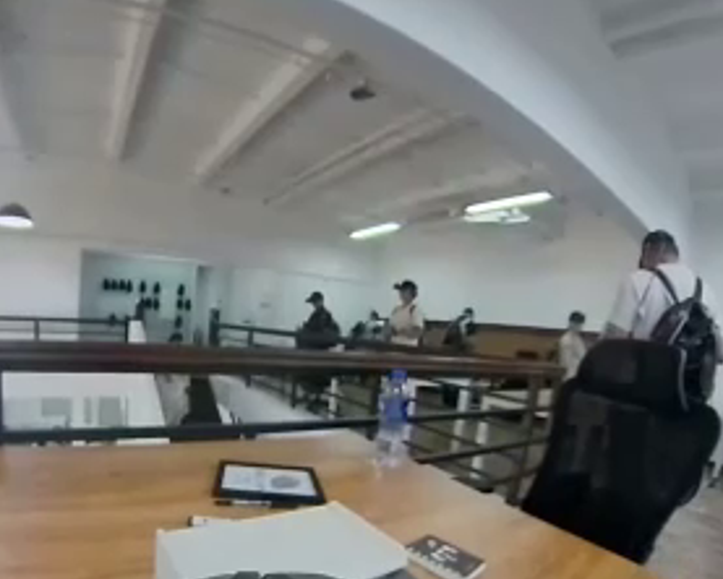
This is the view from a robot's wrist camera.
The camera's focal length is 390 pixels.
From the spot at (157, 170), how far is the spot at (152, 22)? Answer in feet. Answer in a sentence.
From the spot at (157, 170) to the spot at (152, 22) it is 9.7ft.
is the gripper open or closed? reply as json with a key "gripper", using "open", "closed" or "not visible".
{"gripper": "not visible"}
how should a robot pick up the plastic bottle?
grip it gently and keep it upright
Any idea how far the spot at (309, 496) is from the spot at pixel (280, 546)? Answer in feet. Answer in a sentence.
Measured point to point, the spot at (309, 496) and the spot at pixel (280, 546) are 1.0ft apart.
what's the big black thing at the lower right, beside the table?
it's an office chair with a headrest.
